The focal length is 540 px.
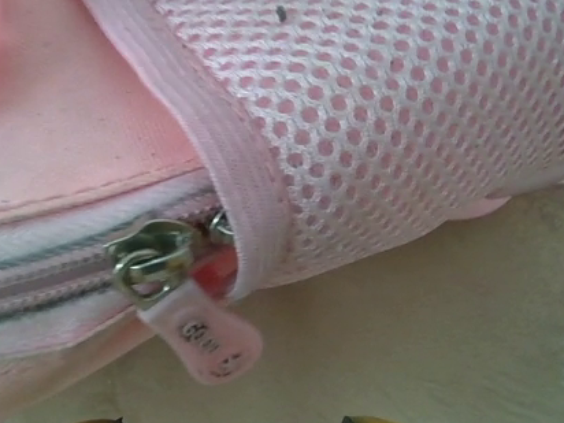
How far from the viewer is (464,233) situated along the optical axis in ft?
0.777

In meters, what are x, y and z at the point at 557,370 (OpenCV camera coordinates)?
(0.097, 0.056, 0.196)

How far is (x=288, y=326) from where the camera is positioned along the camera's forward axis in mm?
238

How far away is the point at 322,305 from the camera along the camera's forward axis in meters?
0.238

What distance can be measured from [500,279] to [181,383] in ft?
0.467

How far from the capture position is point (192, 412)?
22.9cm

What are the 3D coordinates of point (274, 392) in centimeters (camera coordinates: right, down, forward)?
(-0.3, 7.6, 22.3)

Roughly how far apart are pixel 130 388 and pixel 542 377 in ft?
0.567

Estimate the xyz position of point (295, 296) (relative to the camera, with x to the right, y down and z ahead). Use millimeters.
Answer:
(6, 39, 245)

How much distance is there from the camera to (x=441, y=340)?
0.703ft

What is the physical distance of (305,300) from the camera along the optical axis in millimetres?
242

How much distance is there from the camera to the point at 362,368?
217 mm

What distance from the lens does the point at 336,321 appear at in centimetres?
23.2

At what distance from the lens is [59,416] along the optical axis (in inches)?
9.75

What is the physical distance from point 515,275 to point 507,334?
2.5cm
